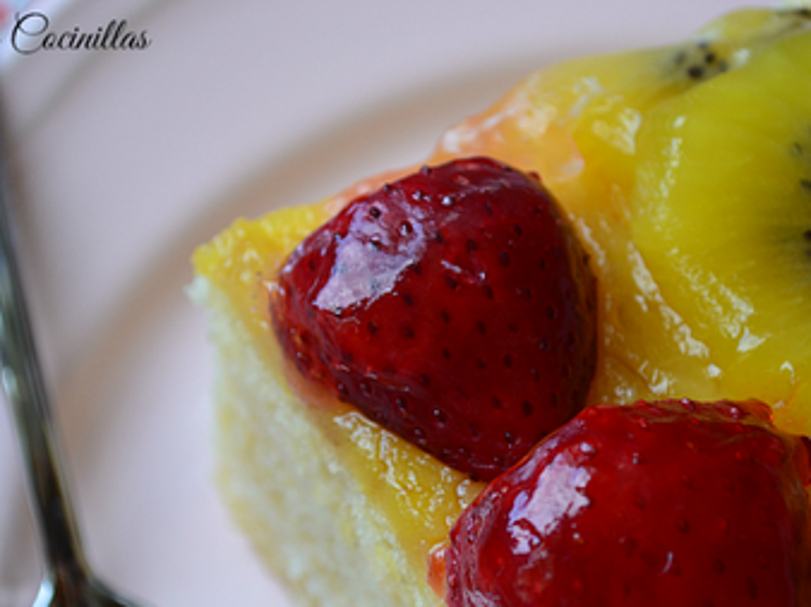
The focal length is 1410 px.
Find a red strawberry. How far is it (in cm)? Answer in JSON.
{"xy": [447, 313], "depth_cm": 12.1}
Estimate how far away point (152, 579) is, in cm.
15.8
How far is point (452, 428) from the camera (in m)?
0.124
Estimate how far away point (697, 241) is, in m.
0.129
